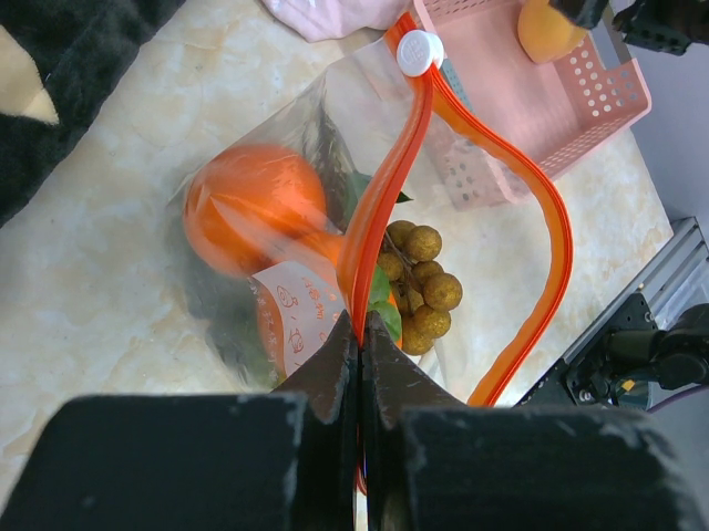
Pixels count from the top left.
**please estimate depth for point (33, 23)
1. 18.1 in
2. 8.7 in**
2

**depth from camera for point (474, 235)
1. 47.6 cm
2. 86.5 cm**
1

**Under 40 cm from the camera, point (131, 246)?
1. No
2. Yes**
2

